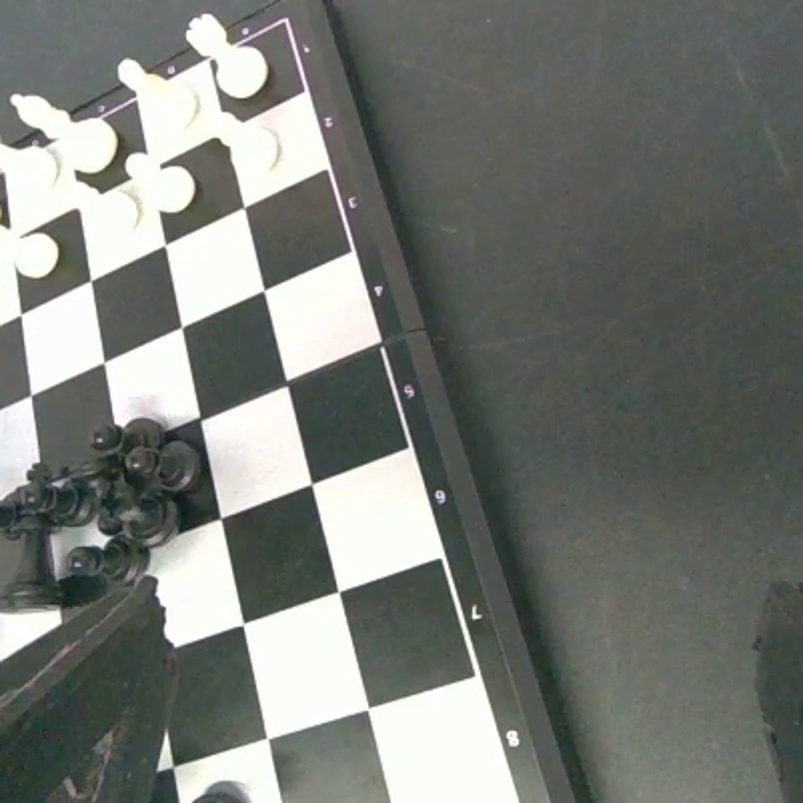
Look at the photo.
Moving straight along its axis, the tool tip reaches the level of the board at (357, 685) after 7.9 centimeters.
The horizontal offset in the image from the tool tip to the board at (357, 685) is 2.7 centimeters left.
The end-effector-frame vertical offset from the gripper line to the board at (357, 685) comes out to 10.0 centimeters down.
